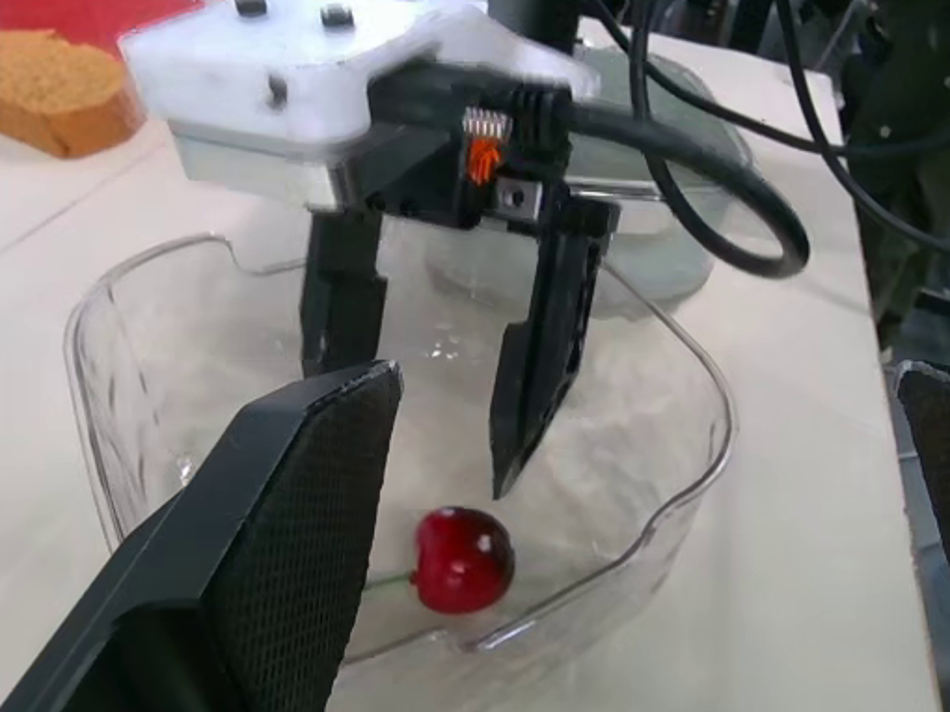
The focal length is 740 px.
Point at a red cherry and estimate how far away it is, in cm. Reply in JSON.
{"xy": [461, 576], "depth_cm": 21.2}
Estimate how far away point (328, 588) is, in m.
0.075
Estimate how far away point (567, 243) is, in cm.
18.5
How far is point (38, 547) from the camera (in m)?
0.214
